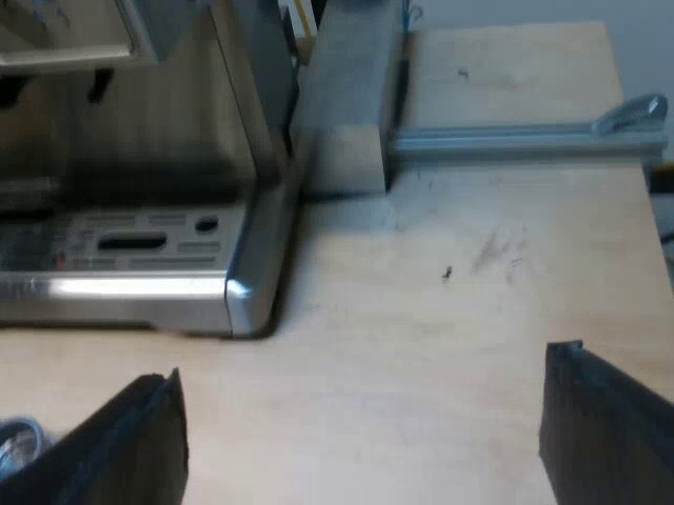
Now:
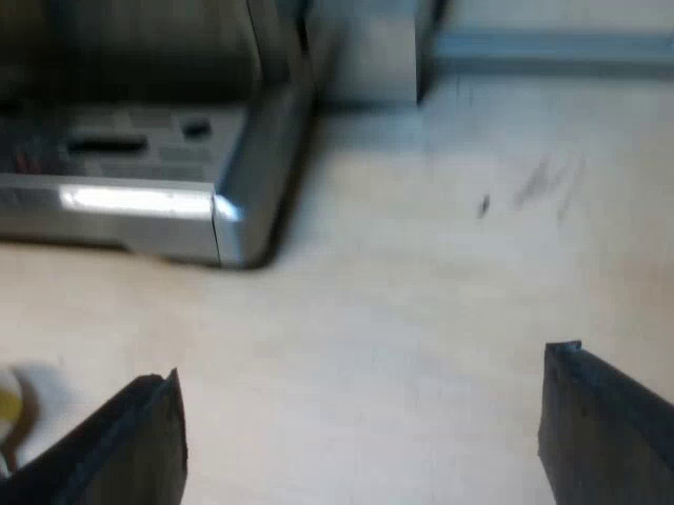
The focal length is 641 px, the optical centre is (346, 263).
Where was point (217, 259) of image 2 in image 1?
[229, 331]
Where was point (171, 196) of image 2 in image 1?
[189, 281]
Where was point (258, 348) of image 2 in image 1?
[269, 405]
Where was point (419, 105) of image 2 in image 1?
[388, 193]
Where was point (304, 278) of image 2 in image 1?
[303, 343]
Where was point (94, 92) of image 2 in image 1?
[114, 198]
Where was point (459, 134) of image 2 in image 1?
[423, 215]
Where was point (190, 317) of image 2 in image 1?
[208, 382]
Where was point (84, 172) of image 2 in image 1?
[113, 265]
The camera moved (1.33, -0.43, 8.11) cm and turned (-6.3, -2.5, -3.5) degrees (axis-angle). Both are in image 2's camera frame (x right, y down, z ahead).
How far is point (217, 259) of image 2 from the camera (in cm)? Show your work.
In image 1: (229, 331)
Lens distortion: small
Corrected for the turn = (229, 331) rotated by (6.3, 2.5, 3.5) degrees = (256, 254)
Disparity in x = 256 - 217 = 39 px
Pixels from centre = 256 - 346 = -90 px
Depth = (focal length × move right - pixels from centre × move ahead) / disparity = (641 × 1.33 - (-90) × 8.11) / 39 = (852.53 - (-729.9)) / 39 = 1582.43 / 39 = 40.6 cm
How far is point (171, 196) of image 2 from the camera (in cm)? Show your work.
In image 1: (189, 281)
Lens distortion: small
Corrected for the turn = (189, 281) rotated by (6.3, 2.5, 3.5) degrees = (219, 202)
Disparity in x = 219 - 171 = 48 px
Pixels from centre = 219 - 346 = -127 px
Depth = (focal length × move right - pixels from centre × move ahead) / disparity = (641 × 1.33 - (-127) × 8.11) / 48 = (852.53 - (-1029.97)) / 48 = 1882.5 / 48 = 39.2 cm
